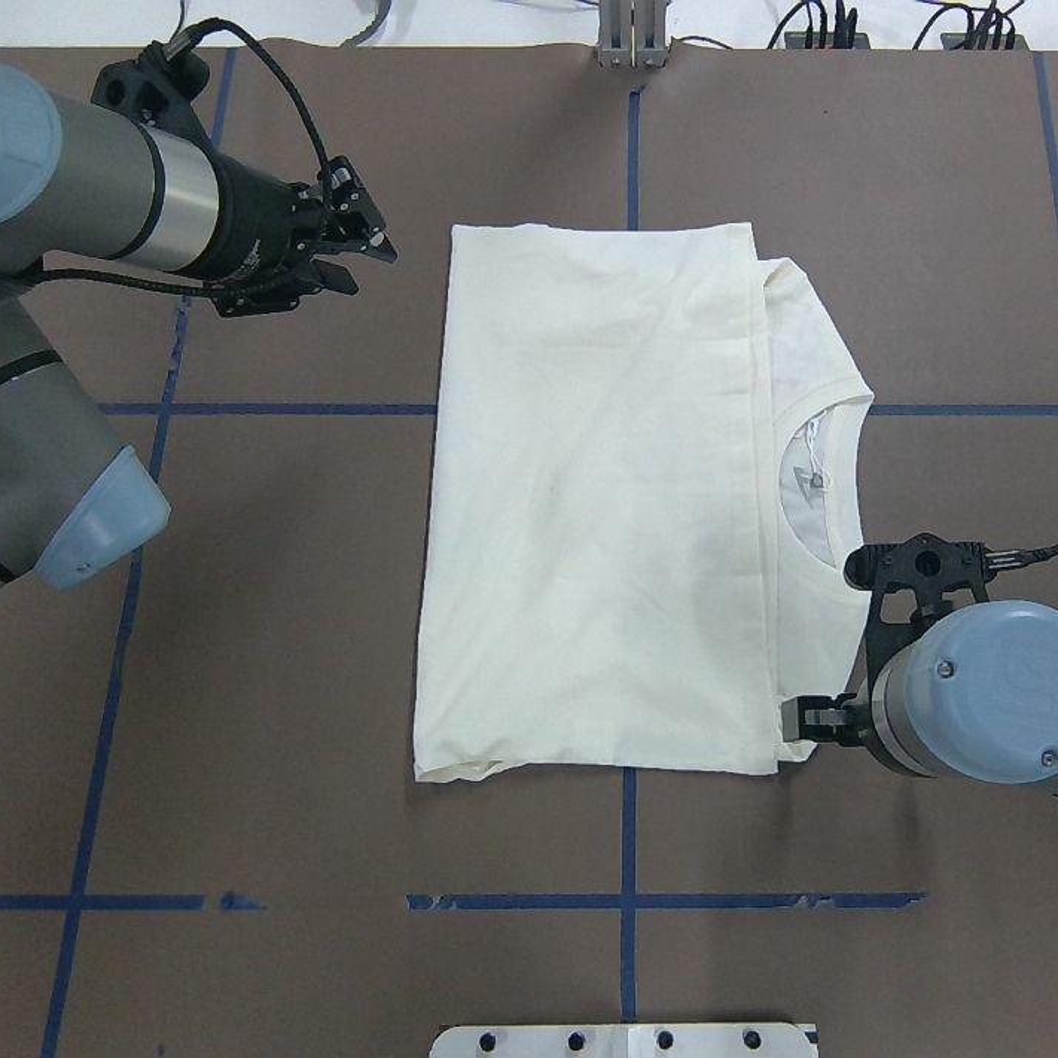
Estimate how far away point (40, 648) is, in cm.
82.1
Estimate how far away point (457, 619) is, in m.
0.81
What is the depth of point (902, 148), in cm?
100.2
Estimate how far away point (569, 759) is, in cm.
78.9
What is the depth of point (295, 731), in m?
0.80
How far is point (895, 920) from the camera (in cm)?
75.8
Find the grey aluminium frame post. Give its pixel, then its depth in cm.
(631, 33), 99.4 cm
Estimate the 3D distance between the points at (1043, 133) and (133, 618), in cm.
93.6
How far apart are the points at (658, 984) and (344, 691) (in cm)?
32.3
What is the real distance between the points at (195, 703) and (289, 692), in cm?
7.2
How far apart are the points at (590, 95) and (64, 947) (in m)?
0.85
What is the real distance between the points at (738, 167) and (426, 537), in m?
0.46
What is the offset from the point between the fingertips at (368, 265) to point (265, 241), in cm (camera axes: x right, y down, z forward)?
-1.9, 2.4, -14.8
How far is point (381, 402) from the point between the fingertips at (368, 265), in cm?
16.2
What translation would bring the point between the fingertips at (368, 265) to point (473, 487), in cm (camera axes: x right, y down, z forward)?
6.1, 15.8, 9.5
